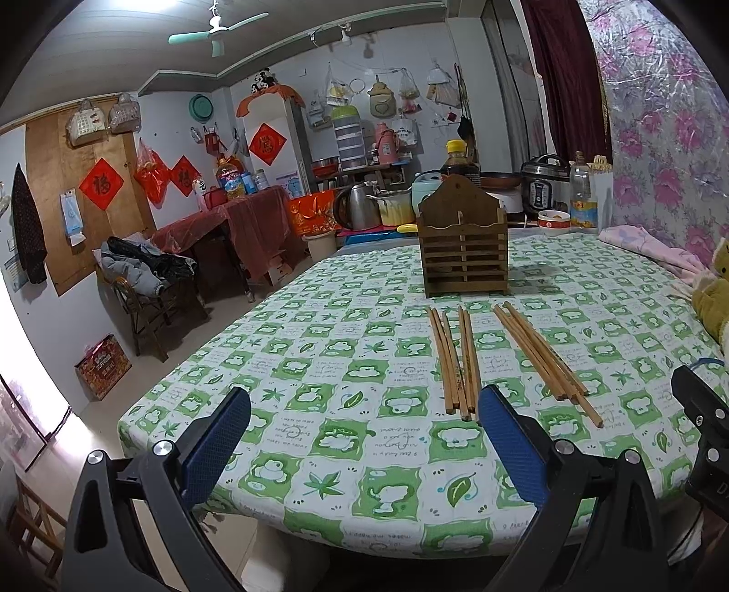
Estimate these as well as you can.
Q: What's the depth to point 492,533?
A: 11.7 cm.
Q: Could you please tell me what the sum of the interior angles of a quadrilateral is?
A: The interior angles of a quadrilateral add up to 360 degrees.
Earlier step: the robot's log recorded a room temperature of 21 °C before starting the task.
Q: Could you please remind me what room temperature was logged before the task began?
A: 21 °C
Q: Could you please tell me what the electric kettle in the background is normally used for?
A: It is normally used for boiling water.
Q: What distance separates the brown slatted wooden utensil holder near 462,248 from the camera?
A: Maybe 41.8 cm.
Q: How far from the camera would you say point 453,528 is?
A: Around 12.8 cm.
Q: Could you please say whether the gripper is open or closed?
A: It is open.
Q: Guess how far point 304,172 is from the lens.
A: 239.0 cm or so.
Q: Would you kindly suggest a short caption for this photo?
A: Wooden sticks and holder on a patterned tablecloth
